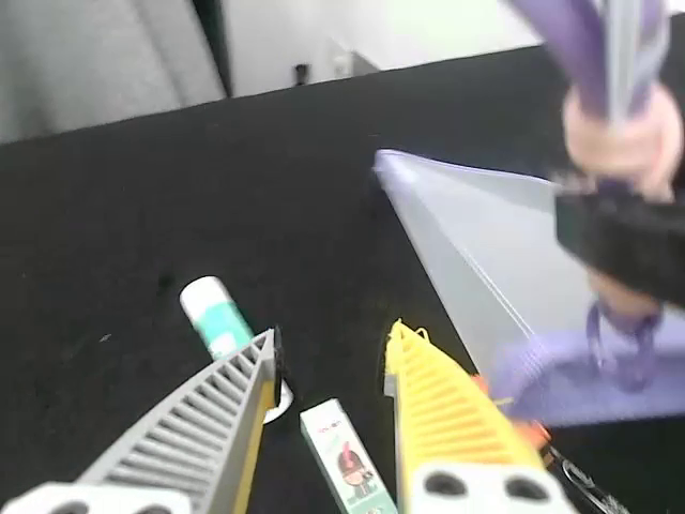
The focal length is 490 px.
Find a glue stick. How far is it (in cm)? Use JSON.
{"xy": [213, 313], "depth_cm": 23.5}
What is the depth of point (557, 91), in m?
0.441
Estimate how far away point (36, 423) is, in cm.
21.8
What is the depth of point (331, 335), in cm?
25.3
